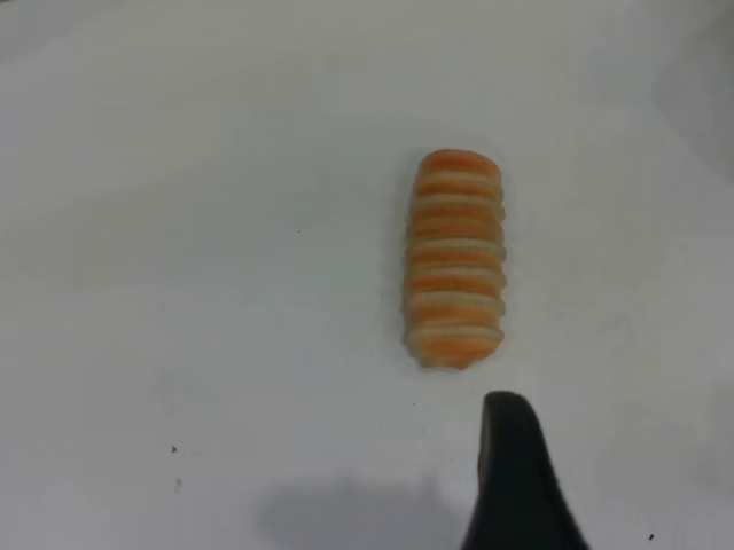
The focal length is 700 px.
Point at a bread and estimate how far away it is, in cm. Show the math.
Pixel: (454, 277)
Opposite edges: (455, 150), (455, 368)
Size in the image = 368 - 150 = 218 px
Real size: about 14.8 cm
Distance from the camera = focal length * real size / size in the image = 700 * 14.8 / 218 = 47.5 cm
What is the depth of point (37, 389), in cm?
46.3
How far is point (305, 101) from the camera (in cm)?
53.1
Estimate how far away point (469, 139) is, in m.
0.521
